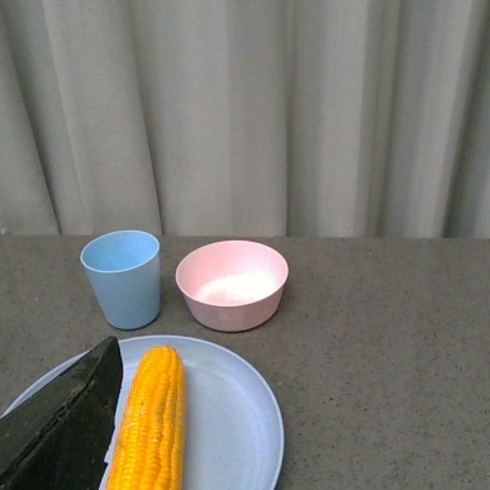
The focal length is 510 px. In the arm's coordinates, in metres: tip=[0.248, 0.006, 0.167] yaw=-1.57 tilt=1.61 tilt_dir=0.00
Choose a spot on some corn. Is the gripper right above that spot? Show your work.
Corn: pixel (147, 438)
Going straight down, the gripper lands: below the picture
Error right in the picture ≈ -0.106 m
Error up in the picture ≈ 0.167 m
Picture right, in the arm's axes = (cos(yaw), sin(yaw)) = (cos(-1.57), sin(-1.57)) = (0.001, -1.000)
Picture up, in the arm's axes = (-sin(yaw), cos(yaw)) = (1.000, 0.001)
Move = error right * picture right + error up * picture up = -0.106 * (0.001, -1.000) + 0.167 * (1.000, 0.001) = (0.167, 0.106) m
New position = tip + move = (0.248, 0.006) + (0.167, 0.106) = (0.415, 0.112) m
Length of the move = sqrt(0.167^2 + 0.106^2) = 0.198 m
Lined up (within 0.02 m)? 0.198 >= 0.02, so no
